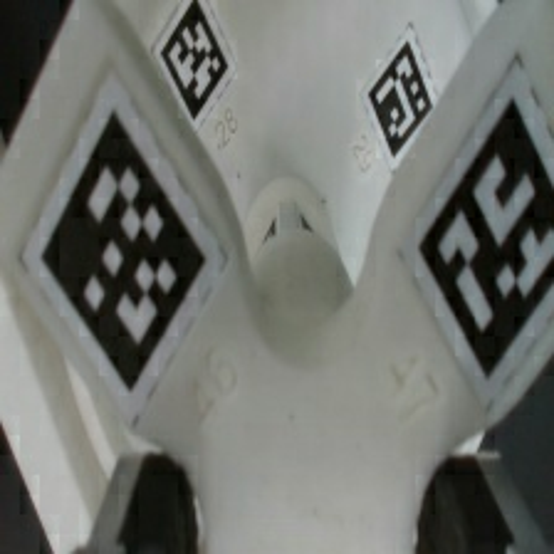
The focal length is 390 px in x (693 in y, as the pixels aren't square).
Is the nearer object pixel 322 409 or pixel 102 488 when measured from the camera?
pixel 322 409

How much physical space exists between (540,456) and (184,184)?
0.223 m

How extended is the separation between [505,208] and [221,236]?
45 millimetres

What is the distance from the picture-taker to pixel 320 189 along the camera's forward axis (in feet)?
0.580

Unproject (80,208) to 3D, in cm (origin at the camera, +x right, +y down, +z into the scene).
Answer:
(-3.2, -0.6, 6.2)

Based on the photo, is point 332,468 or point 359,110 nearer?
point 332,468

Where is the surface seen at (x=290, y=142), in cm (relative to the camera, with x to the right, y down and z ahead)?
(0.4, -3.2, 17.3)

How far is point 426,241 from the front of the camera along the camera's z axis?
6.3 centimetres

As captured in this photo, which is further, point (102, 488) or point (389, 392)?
point (102, 488)

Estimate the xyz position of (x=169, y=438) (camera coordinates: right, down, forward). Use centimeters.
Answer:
(-2.0, 1.7, 7.2)

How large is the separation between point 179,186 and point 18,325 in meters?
0.139

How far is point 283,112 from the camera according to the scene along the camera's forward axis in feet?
0.559

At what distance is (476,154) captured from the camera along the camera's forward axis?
0.060 m

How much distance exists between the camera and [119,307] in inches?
2.59

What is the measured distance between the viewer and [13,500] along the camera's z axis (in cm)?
20.4

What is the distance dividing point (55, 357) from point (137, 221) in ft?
0.459

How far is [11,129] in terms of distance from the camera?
0.563ft

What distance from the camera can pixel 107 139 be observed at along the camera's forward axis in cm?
6.0

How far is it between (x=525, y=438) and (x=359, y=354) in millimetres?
186

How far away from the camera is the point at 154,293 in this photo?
0.066 m
